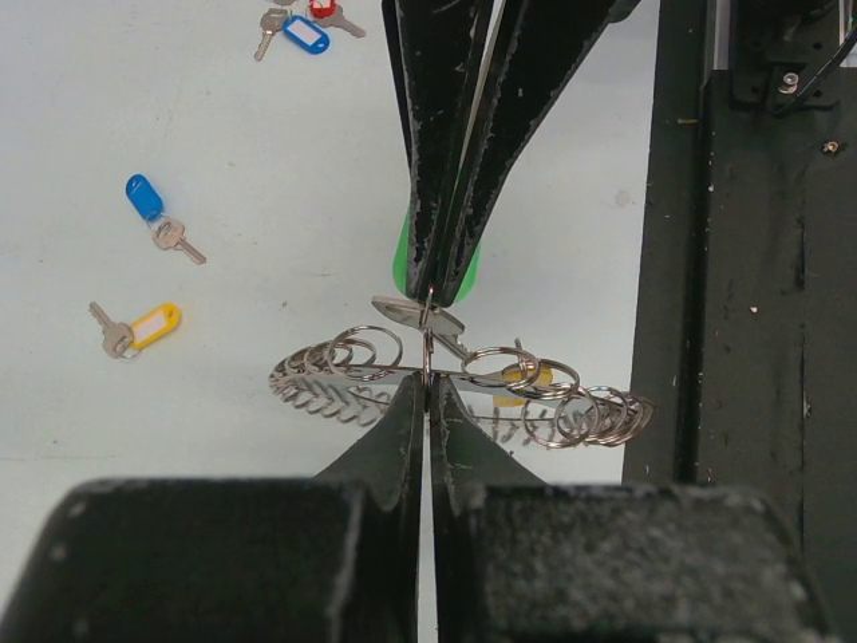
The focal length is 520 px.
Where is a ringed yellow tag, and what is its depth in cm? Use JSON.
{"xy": [162, 320], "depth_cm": 38.8}
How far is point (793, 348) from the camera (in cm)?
33.0
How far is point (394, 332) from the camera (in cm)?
37.0
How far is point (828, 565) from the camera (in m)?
0.30
